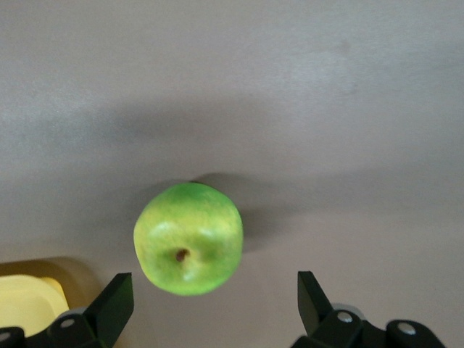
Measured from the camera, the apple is 7 inches away.
